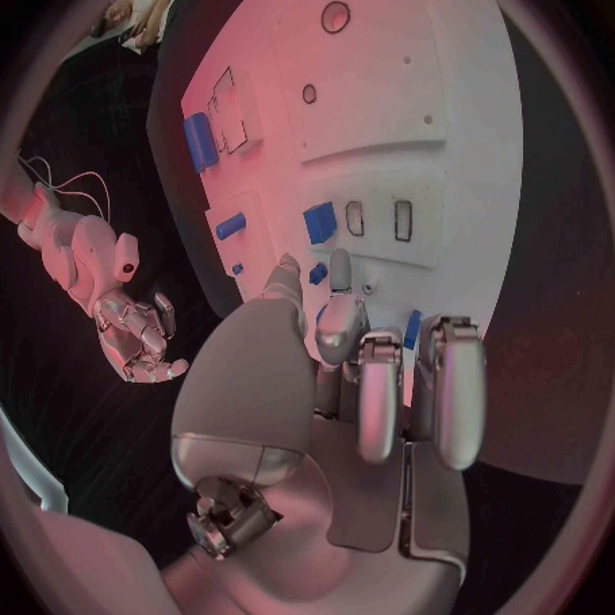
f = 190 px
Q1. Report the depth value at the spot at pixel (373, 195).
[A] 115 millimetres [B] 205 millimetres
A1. [A]

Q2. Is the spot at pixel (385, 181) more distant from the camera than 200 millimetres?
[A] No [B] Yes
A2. [A]

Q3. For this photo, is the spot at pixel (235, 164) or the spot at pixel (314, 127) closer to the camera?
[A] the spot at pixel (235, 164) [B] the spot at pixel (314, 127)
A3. [B]

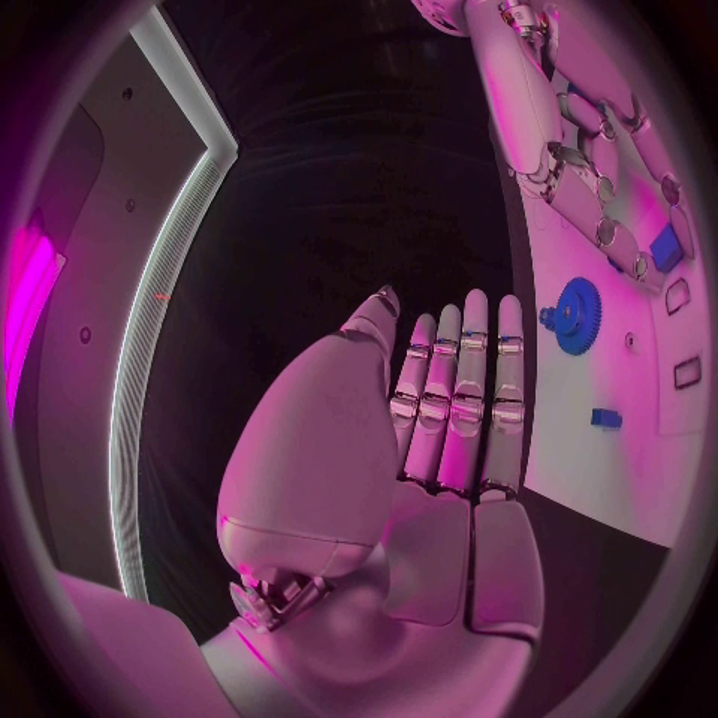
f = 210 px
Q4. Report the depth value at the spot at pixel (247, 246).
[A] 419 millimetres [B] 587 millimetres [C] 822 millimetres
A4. [C]

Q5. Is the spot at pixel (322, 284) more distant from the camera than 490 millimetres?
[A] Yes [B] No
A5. [A]

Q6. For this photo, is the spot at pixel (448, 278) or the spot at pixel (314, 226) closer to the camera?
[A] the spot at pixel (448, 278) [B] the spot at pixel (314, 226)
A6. [A]

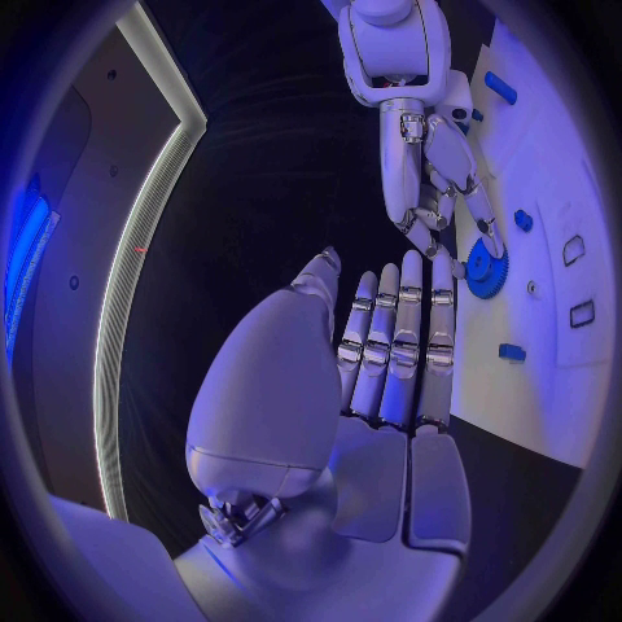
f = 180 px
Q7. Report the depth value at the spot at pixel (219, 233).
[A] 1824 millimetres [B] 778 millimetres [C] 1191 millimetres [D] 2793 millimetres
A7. [B]

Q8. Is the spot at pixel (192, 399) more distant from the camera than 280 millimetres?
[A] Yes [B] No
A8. [A]

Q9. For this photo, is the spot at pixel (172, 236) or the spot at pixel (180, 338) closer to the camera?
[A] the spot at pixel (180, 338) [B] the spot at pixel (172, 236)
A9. [A]

